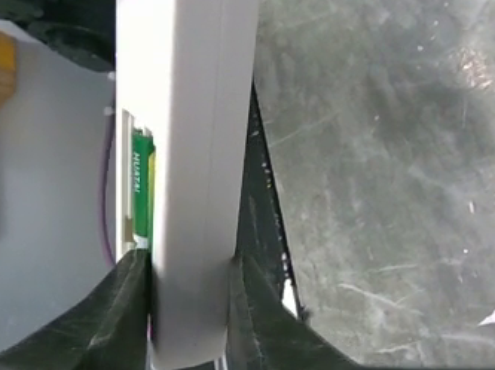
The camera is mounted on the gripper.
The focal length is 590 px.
- How far is the green battery at x=143, y=146 in front of your fingers, counting only the gripper's forward direction?
- 13 millimeters
- quick check: the green battery at x=143, y=146 left or right of the tool tip
- left
